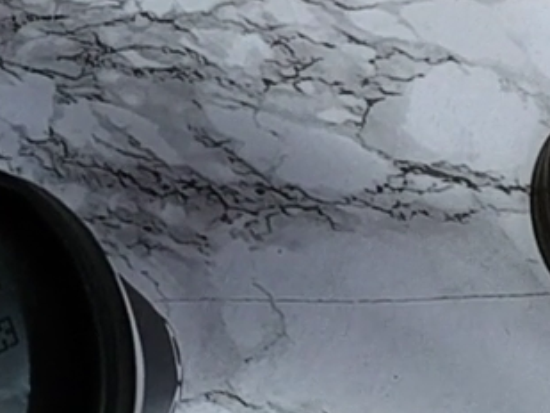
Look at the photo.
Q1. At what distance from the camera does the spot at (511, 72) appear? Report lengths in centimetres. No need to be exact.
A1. Approximately 24cm.

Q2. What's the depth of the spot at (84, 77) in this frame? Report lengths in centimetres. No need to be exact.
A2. Approximately 25cm.

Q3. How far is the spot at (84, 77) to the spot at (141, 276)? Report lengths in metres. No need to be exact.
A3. Approximately 0.09m.

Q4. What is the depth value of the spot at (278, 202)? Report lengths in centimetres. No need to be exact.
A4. Approximately 23cm.

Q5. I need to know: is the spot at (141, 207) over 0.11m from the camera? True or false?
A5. True.

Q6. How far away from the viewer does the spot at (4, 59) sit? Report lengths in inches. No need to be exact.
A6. Approximately 10in.

